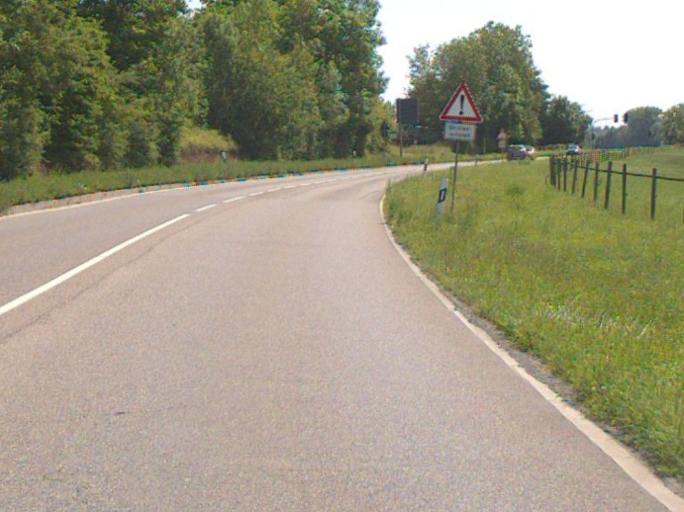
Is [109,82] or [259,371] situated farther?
[109,82]

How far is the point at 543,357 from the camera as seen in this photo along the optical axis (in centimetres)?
1176

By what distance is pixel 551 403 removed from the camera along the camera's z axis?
9611 mm

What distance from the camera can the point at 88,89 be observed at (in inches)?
2292

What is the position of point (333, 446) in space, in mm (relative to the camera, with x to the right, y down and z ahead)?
(-49, 906, 8120)

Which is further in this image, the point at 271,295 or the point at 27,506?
the point at 271,295

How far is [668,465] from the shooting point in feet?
26.0

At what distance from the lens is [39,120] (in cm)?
5031

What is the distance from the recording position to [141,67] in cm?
7071

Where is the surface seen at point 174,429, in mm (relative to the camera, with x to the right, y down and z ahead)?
(-862, 853, 8275)

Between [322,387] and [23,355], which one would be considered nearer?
[322,387]

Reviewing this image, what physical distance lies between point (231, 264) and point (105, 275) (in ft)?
7.93

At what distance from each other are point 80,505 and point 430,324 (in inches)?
286

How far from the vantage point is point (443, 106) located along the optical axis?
31066 millimetres

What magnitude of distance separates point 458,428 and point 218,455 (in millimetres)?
1548

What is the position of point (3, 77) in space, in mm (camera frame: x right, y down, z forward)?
(-9930, -4976, 46154)

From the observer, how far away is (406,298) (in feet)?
53.4

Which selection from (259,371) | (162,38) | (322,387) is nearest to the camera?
(322,387)

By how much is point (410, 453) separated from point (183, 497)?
1.53 meters

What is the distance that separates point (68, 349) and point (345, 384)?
224cm

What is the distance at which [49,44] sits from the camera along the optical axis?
47763mm

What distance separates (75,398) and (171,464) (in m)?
1.91

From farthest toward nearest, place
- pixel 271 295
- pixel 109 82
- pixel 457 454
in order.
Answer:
pixel 109 82
pixel 271 295
pixel 457 454
